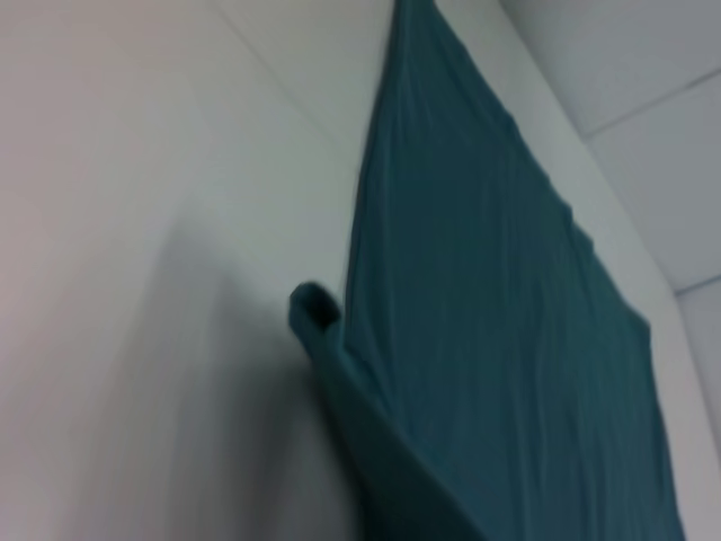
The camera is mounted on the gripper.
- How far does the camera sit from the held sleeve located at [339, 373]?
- ~252 mm.
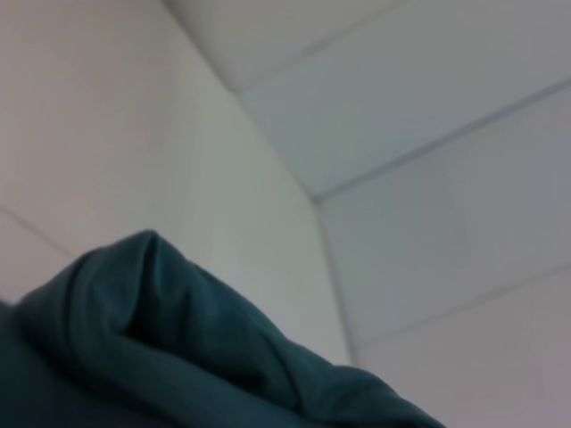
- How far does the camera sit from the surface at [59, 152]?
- ~462 mm.
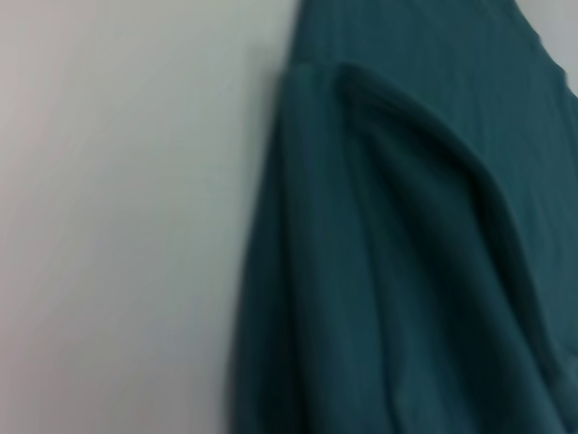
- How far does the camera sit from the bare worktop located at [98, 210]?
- ~167 mm.
